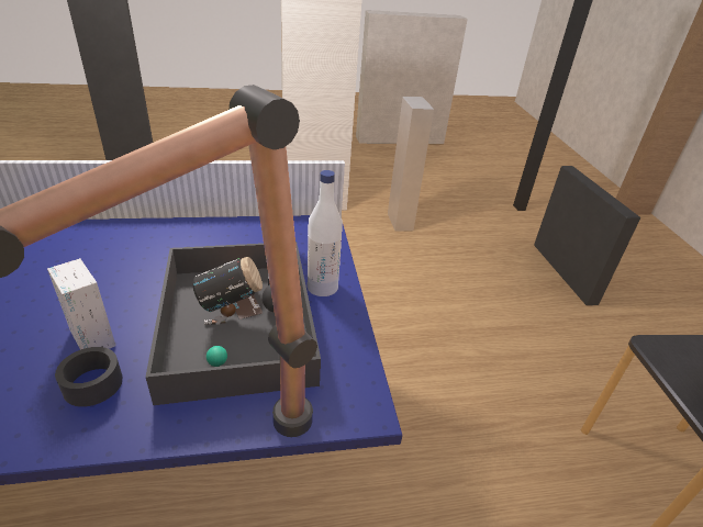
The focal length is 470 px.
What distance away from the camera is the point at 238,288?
3.104 feet

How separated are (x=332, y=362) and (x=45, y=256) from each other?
0.79 metres

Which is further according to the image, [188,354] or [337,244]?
[337,244]

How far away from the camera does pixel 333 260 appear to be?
1.07 metres

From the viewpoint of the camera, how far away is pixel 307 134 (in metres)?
2.63

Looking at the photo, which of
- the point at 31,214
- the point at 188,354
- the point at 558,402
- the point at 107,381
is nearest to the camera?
the point at 31,214

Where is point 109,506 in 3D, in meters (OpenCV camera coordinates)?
(-0.713, 0.716, 1.378)

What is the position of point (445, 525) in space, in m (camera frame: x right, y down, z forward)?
(0.281, 0.784, 1.402)

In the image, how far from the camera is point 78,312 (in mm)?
857

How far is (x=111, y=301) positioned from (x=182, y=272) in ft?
0.56

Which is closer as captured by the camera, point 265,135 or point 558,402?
point 265,135

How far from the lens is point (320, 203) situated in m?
1.01

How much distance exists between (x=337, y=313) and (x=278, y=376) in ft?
0.84

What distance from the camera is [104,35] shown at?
2.06 m

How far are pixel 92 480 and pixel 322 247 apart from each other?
1088mm

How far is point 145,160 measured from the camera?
0.45 m

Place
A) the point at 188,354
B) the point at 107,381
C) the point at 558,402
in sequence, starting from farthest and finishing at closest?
the point at 558,402
the point at 188,354
the point at 107,381

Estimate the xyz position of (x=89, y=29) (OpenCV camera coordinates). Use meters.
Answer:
(-1.136, -1.017, 2.032)

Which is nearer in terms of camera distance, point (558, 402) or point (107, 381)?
point (107, 381)

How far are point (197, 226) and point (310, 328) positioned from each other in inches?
23.24

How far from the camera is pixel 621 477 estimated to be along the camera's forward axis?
157.2 centimetres

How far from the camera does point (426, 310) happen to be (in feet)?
7.27

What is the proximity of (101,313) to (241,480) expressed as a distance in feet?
2.75
